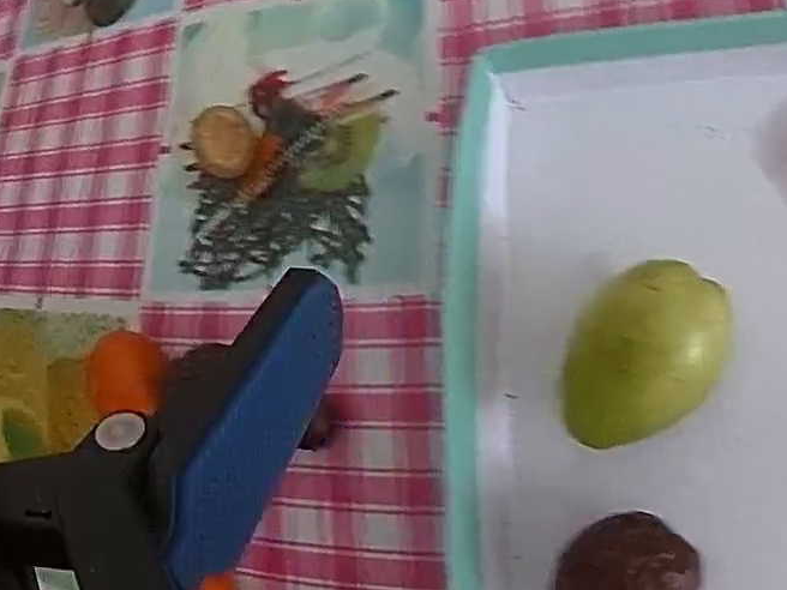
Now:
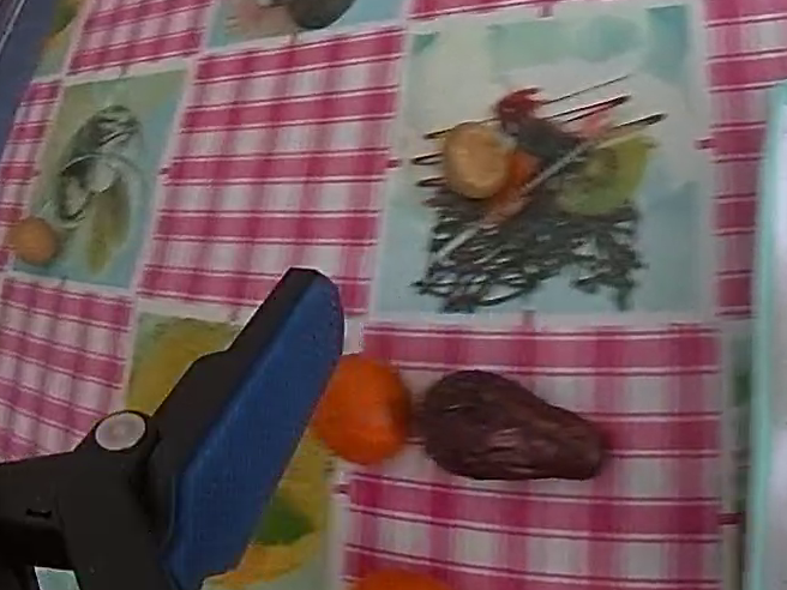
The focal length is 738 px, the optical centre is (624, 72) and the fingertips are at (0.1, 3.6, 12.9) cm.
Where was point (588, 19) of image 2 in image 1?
[334, 0]
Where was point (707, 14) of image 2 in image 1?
out of view
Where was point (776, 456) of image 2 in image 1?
[486, 430]
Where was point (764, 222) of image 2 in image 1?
[460, 193]
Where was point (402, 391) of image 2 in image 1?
[164, 365]
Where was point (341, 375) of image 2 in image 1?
[103, 349]
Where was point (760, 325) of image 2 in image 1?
[454, 297]
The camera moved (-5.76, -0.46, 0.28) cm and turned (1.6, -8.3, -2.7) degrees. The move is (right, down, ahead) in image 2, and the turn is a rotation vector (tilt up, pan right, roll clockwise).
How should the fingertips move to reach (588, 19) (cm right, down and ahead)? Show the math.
Same point in image 1: (334, 0)
Lens distortion: too large to triangulate
Estimated depth ~ 28.3 cm
Right of the camera = (x - centre x) * depth / focal length = (588 - 624) * 28.3 / 738 = -1.4 cm
Down from the camera = (y - centre y) * depth / focal length = (19 - 72) * 28.3 / 738 = -2.0 cm
Offset = (right, down, depth) - fingertips = (-1.4, -2.0, 28.3) - (0.1, 3.6, 12.9) = (-1.5, -5.6, 15.4) cm
Between the fingers? no
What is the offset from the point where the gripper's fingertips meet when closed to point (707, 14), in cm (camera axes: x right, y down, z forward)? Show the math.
Same point in image 1: out of view, so can't triangulate
Estimated depth ~ 27.2 cm
Right of the camera = (x - centre x) * depth / focal length = (707 - 624) * 27.2 / 738 = 3.1 cm
Down from the camera = (y - centre y) * depth / focal length = (14 - 72) * 27.2 / 738 = -2.1 cm
Offset = (right, down, depth) - fingertips = (3.1, -2.1, 27.2) - (0.1, 3.6, 12.9) = (3.0, -5.7, 14.3) cm
Between the fingers? no
